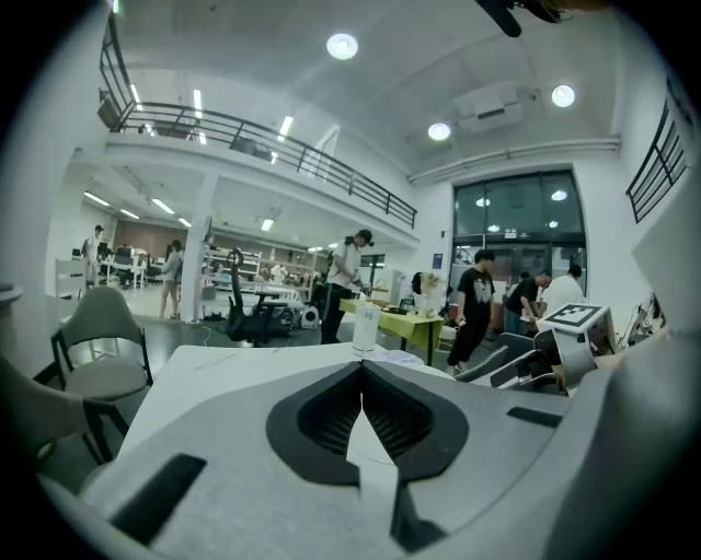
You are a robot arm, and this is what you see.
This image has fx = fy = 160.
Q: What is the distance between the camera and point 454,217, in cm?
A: approximately 466.8cm
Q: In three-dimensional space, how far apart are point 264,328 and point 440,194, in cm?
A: approximately 604.4cm
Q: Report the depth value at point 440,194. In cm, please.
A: approximately 481.3cm
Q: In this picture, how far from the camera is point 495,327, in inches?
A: approximately 140.8in
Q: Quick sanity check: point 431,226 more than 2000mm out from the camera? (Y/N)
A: Y
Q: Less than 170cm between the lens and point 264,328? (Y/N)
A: Y
